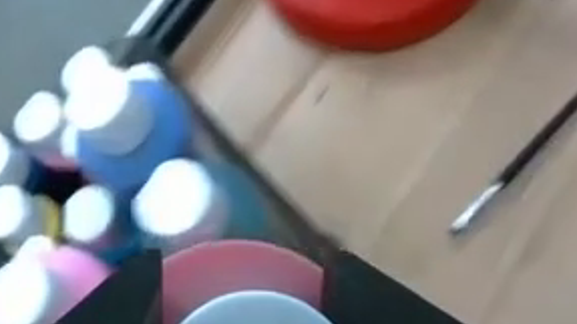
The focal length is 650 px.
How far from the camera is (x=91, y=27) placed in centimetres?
158.1

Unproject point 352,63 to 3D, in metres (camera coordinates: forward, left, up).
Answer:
(0.413, -0.038, 0.060)

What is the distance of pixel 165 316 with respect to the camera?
92 mm

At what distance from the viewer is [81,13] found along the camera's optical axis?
1606mm

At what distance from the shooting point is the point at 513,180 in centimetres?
36.5

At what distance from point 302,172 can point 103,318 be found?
0.316 metres

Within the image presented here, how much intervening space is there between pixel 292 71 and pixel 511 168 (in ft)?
0.461

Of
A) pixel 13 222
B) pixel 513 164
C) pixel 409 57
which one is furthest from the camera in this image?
pixel 409 57

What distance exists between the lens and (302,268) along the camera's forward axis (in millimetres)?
104

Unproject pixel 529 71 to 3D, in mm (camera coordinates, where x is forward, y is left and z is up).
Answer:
(388, -131, 50)

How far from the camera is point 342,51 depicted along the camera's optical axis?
1.370 feet

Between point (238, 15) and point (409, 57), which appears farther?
point (238, 15)

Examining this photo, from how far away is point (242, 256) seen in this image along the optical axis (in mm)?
104

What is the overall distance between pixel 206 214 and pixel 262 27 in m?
0.248

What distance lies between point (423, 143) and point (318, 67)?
0.269 feet

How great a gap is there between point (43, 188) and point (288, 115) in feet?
0.511

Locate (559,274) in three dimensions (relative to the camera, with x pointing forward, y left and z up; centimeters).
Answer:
(34.2, -13.1, -5.6)

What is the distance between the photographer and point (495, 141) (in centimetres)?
37.5

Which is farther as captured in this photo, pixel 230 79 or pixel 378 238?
pixel 230 79

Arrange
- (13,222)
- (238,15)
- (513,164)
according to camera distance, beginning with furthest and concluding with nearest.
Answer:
(238,15), (513,164), (13,222)

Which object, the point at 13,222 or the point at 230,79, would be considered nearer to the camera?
the point at 13,222

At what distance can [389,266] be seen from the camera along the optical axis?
0.359m

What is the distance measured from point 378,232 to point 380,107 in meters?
0.077
